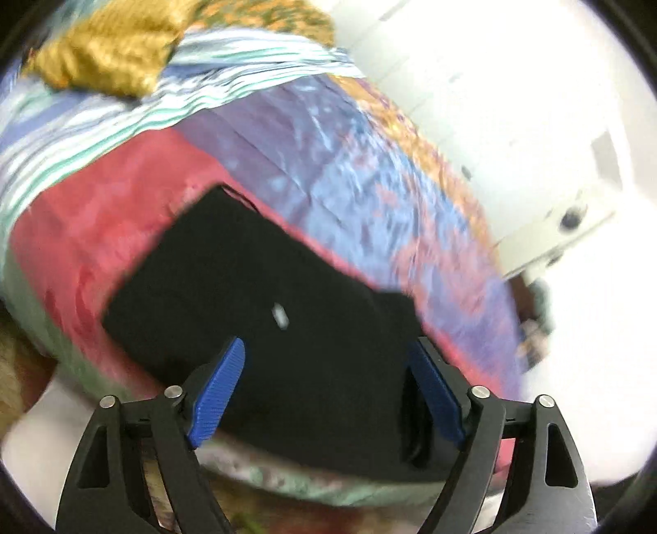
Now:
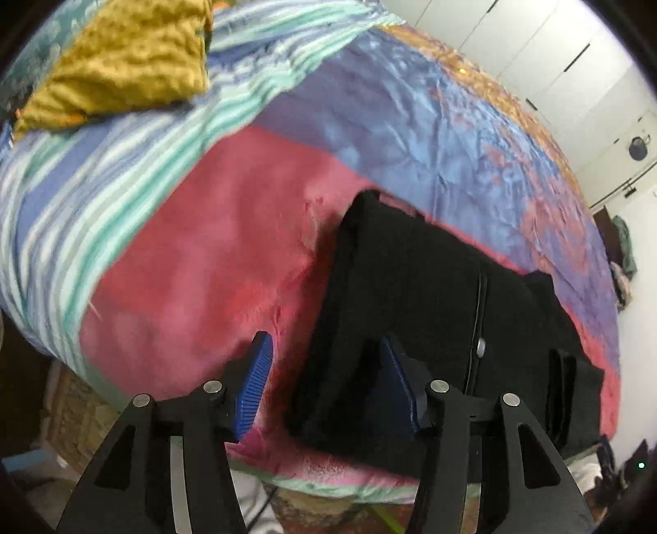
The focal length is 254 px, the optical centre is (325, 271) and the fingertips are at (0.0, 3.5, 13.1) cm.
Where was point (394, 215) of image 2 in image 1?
[231, 203]
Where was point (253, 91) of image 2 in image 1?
[186, 103]
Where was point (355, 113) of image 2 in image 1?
[254, 135]
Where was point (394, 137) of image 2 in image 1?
[280, 159]
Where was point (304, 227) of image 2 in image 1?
[174, 198]
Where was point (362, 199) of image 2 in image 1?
[215, 189]
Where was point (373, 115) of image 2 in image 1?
[269, 140]
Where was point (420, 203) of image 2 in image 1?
[280, 210]
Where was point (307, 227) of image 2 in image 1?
[177, 199]
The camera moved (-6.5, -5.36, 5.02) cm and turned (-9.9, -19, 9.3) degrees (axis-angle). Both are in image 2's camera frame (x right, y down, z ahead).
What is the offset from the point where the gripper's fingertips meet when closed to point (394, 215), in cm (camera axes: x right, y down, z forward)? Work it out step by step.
Same point in image 1: (231, 203)
Lens distortion: too large to triangulate
Depth by eye ≈ 14.6 cm
Right of the camera ≈ 4.2 cm
Down from the camera ≈ -3.4 cm
From the fingertips = (right, down, depth) − fingertips = (4.2, -3.4, 14.6) − (0.0, 3.5, 13.1) = (4.2, -6.9, 1.5) cm
Would the fingertips close on that exact spot? no
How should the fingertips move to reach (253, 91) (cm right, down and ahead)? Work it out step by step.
Same point in image 1: (186, 103)
Lens distortion: too large to triangulate
Depth by eye ≈ 21.4 cm
Right of the camera ≈ -7.7 cm
Down from the camera ≈ -19.2 cm
From the fingertips = (right, down, depth) − fingertips = (-7.7, -19.2, 21.4) − (0.0, 3.5, 13.1) = (-7.7, -22.7, 8.3) cm
Would the fingertips close on that exact spot? no
